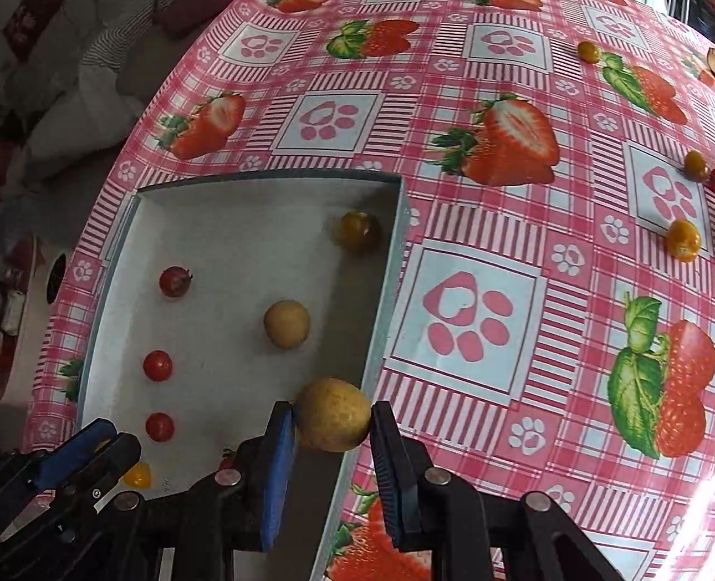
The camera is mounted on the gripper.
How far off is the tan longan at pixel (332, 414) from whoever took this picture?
4.1 inches.
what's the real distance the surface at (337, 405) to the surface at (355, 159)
6.5 inches.
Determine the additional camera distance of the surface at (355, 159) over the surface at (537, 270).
2.1 inches.
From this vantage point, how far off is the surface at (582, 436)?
5.1 inches.
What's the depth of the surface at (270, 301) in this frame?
7.6 inches.
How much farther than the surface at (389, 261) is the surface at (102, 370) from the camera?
2.2 inches.
